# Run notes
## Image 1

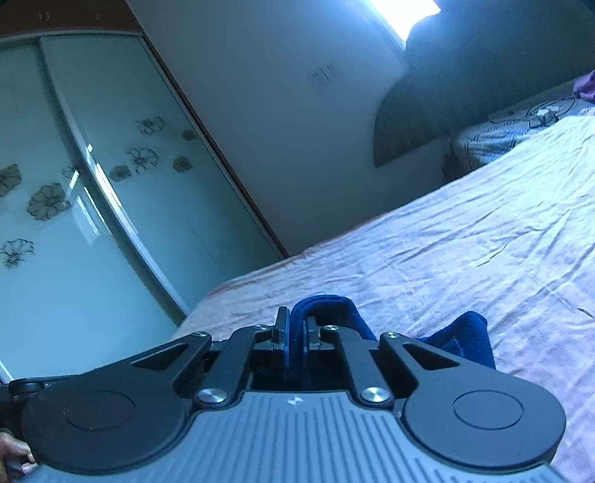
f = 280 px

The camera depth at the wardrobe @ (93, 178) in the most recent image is 84 centimeters.
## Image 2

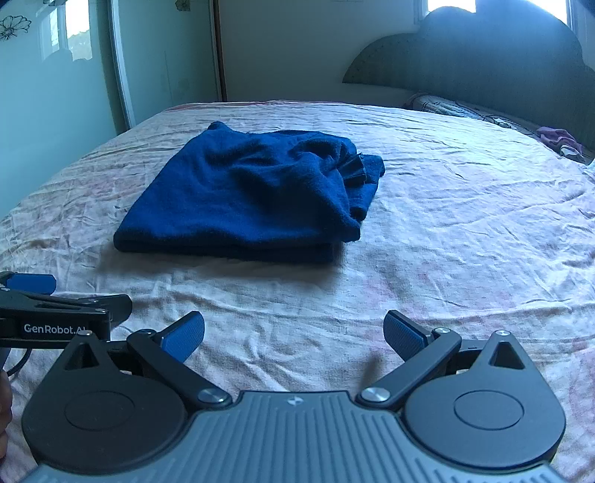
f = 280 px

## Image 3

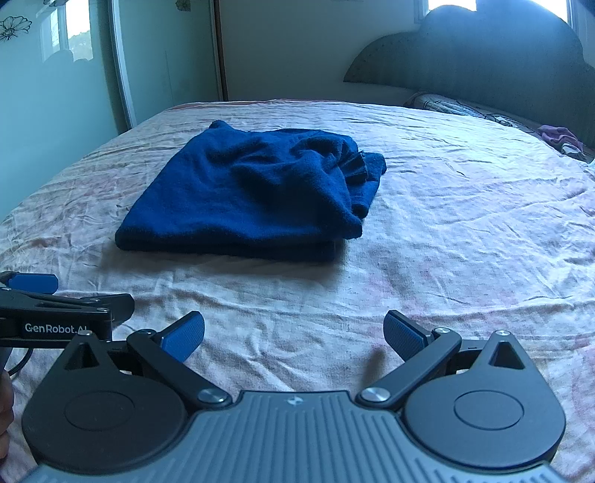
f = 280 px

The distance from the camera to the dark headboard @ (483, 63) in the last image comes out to 95 centimeters.
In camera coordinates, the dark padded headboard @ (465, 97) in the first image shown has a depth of 93 centimeters.
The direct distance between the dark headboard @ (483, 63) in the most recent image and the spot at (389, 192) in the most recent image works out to 144 centimeters.
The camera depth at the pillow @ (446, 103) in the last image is 87 centimeters.
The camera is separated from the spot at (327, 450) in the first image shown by 4 centimeters.
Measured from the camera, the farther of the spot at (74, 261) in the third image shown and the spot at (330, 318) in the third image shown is the spot at (74, 261) in the third image shown.
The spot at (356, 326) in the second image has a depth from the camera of 16 centimeters.
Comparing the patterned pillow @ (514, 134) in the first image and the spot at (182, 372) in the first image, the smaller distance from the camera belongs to the spot at (182, 372) in the first image.
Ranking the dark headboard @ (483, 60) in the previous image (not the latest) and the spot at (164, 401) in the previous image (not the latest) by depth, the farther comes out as the dark headboard @ (483, 60) in the previous image (not the latest).
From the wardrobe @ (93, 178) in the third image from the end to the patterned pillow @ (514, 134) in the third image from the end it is 143 centimeters.
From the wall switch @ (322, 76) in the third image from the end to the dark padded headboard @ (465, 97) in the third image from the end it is 68 centimeters.
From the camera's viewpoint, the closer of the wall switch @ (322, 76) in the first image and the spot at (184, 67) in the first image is the wall switch @ (322, 76) in the first image.
